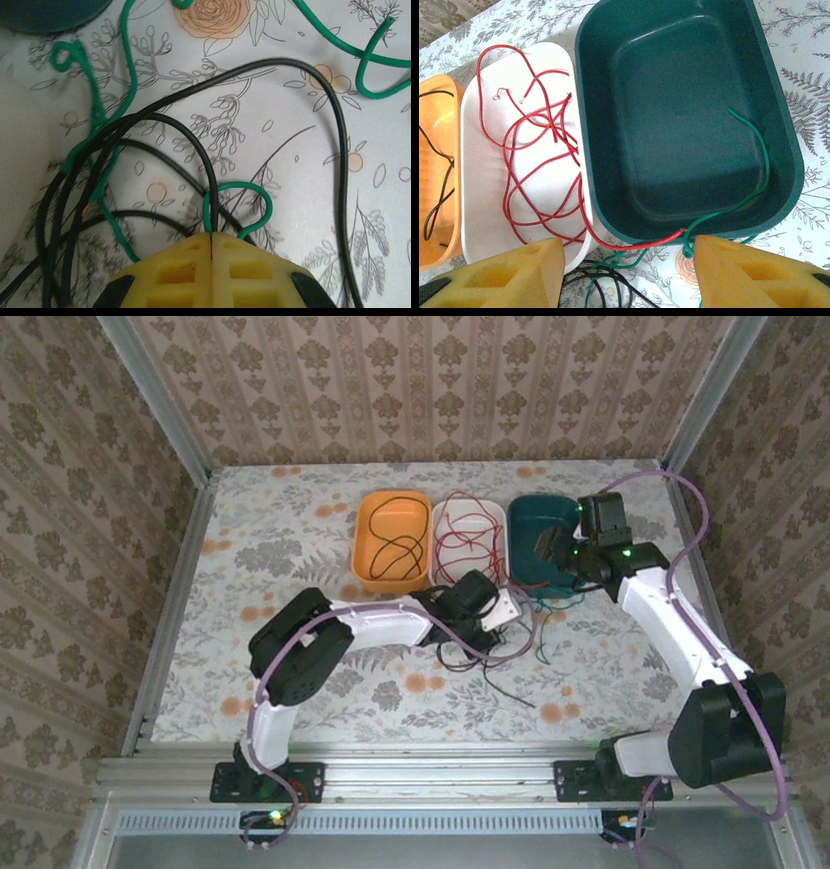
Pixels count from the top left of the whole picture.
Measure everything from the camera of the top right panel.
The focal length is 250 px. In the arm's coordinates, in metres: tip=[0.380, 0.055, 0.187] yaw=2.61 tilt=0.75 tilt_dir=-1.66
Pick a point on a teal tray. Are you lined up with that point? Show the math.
Teal tray: pixel (591, 128)
Going straight down, the gripper lands at: (679, 229)
Offset right in the picture: about -0.078 m
Offset up in the picture: about 0.092 m
Picture right, in the arm's axes = (cos(yaw), sin(yaw)) = (cos(2.61), sin(2.61)) = (-0.862, 0.507)
Picture up, in the arm's axes = (-sin(yaw), cos(yaw)) = (-0.507, -0.862)
Move = offset right * picture right + offset up * picture up = -0.078 * (-0.862, 0.507) + 0.092 * (-0.507, -0.862) = (0.021, -0.119) m
New position = tip + move = (0.380, 0.055) + (0.021, -0.119) = (0.401, -0.064) m
Length of the move = sqrt(0.021^2 + (-0.119)^2) = 0.121 m
Lined up (within 0.02 m)? 0.121 >= 0.02, so no
